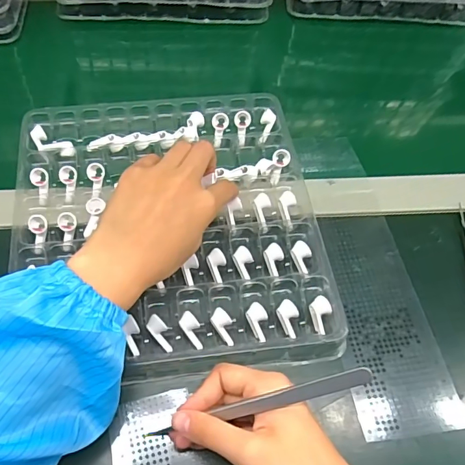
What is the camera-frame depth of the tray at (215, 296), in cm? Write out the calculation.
Edges: (8, 263), (330, 263)
Actual size parallel to the image plane ≈ 27.9 cm
Size in pixels = 330 − 8 = 322 px
Focal length ≈ 440 px
Depth = focal length × actual size ÷ size in pixels = 440 × 27.9 ÷ 322 = 38.1 cm
